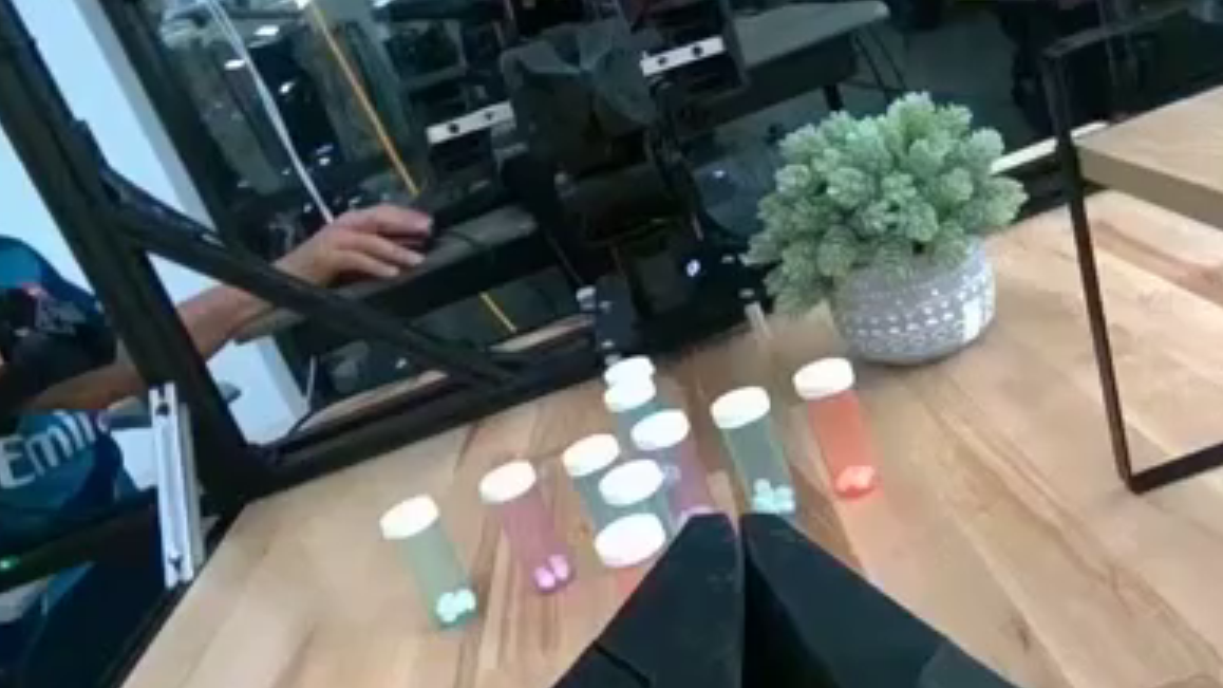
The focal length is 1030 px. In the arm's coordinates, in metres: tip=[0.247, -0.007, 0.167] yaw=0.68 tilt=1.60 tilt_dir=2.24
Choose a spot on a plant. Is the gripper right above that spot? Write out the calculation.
Plant: pixel (888, 201)
Going straight down, the gripper lands: below the picture
Offset right in the picture ≈ 0.094 m
Offset up in the picture ≈ 0.431 m
Picture right, in the arm's axes = (cos(yaw), sin(yaw)) = (cos(0.68), sin(0.68)) = (0.778, 0.629)
Picture up, in the arm's axes = (-sin(yaw), cos(yaw)) = (-0.629, 0.778)
Move = offset right * picture right + offset up * picture up = 0.094 * (0.778, 0.629) + 0.431 * (-0.629, 0.778) = (-0.198, 0.394) m
New position = tip + move = (0.247, -0.007) + (-0.198, 0.394) = (0.049, 0.387) m
Length of the move = sqrt((-0.198)^2 + 0.394^2) = 0.441 m
Lined up (within 0.02 m)? 0.441 >= 0.02, so no
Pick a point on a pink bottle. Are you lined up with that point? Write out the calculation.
Pink bottle: pixel (514, 499)
Going straight down, the gripper lands: below the picture
Offset right in the picture ≈ -0.122 m
Offset up in the picture ≈ 0.339 m
Picture right, in the arm's axes = (cos(yaw), sin(yaw)) = (cos(0.68), sin(0.68)) = (0.778, 0.629)
Picture up, in the arm's axes = (-sin(yaw), cos(yaw)) = (-0.629, 0.778)
Move = offset right * picture right + offset up * picture up = -0.122 * (0.778, 0.629) + 0.339 * (-0.629, 0.778) = (-0.308, 0.187) m
New position = tip + move = (0.247, -0.007) + (-0.308, 0.187) = (-0.061, 0.180) m
Length of the move = sqrt((-0.308)^2 + 0.187^2) = 0.360 m
Lined up (within 0.02 m)? 0.360 >= 0.02, so no
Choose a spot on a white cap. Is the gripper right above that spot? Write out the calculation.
White cap: pixel (825, 378)
Going straight down, the gripper lands: below the picture
Offset right in the picture ≈ 0.031 m
Offset up in the picture ≈ 0.344 m
Picture right, in the arm's axes = (cos(yaw), sin(yaw)) = (cos(0.68), sin(0.68)) = (0.778, 0.629)
Picture up, in the arm's axes = (-sin(yaw), cos(yaw)) = (-0.629, 0.778)
Move = offset right * picture right + offset up * picture up = 0.031 * (0.778, 0.629) + 0.344 * (-0.629, 0.778) = (-0.192, 0.287) m
New position = tip + move = (0.247, -0.007) + (-0.192, 0.287) = (0.055, 0.280) m
Length of the move = sqrt((-0.192)^2 + 0.287^2) = 0.345 m
Lined up (within 0.02 m)? 0.345 >= 0.02, so no
